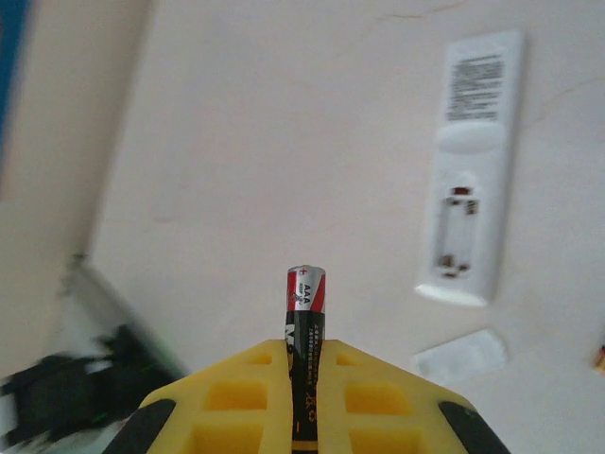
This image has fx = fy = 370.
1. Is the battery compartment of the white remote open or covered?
It is open, with its inside exposed.
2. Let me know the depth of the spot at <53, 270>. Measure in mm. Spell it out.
Six hundred thirty-seven millimetres
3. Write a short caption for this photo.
A yellow gripper holding a battery near an opened white remote.
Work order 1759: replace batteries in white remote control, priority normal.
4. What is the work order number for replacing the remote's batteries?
Work order 1759
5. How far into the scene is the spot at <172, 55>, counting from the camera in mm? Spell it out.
Five hundred ten millimetres
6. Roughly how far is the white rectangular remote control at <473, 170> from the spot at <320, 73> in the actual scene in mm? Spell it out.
One hundred seventy-nine millimetres
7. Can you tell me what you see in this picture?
A yellow gripper holds an AAA battery over a pale surface where a white remote control lies with its battery compartment exposed and a small white piece beside it.
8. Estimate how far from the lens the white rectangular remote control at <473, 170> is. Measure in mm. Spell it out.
Two hundred forty-one millimetres
